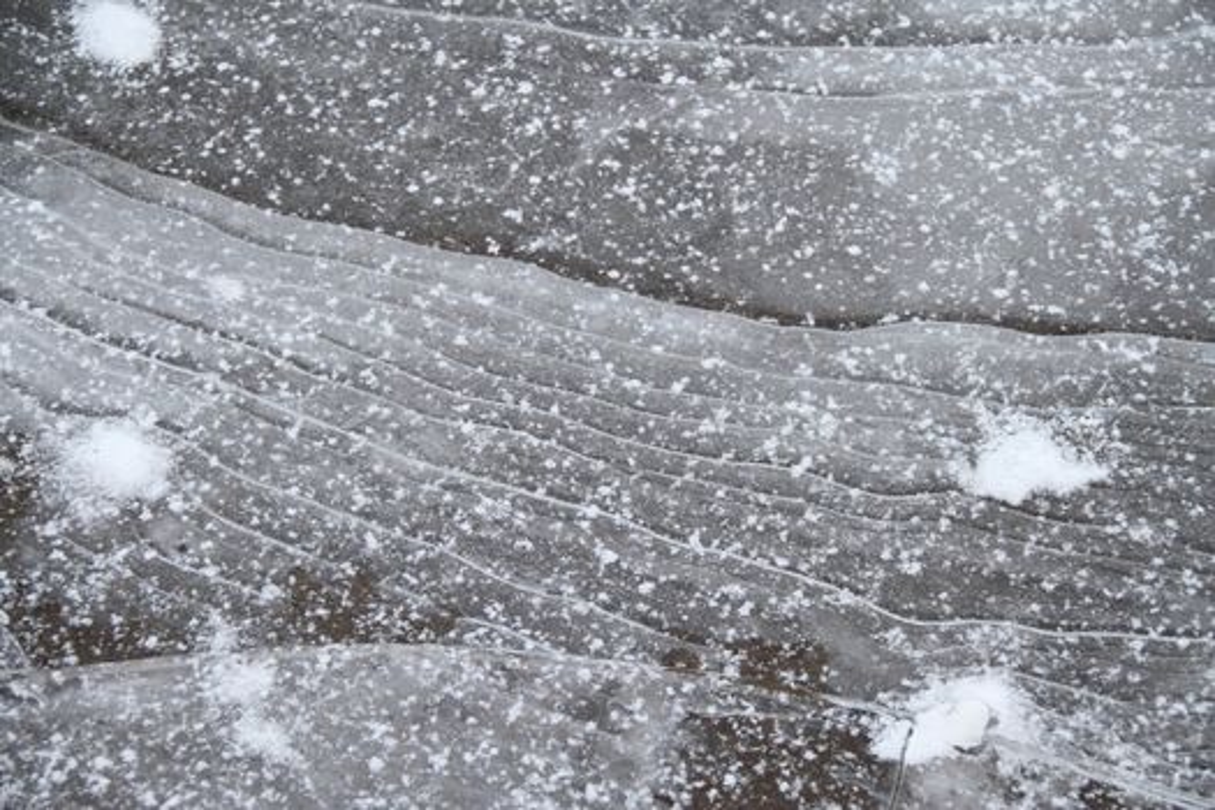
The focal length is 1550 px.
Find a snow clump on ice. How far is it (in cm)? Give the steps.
Location: (954, 720)
Opposite edges: (871, 746), (1026, 702)
Apparent size = sqrt((1026 - 871)^2 + (746 - 702)^2) = 161 px
Real size ≈ 8.0 cm
Distance from the camera = focal length * real size / apparent size = 1550 * 8.0 / 161 = 77.0 cm
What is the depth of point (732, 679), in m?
0.783
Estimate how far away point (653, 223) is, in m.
0.855
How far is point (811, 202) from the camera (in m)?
0.853
